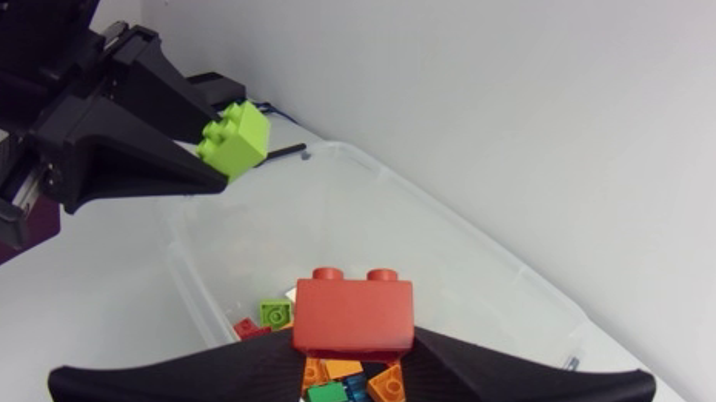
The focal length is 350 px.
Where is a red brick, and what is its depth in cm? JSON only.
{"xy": [353, 308], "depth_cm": 9.0}
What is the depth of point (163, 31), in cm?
137.3
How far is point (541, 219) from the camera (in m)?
0.450
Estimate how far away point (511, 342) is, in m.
0.234
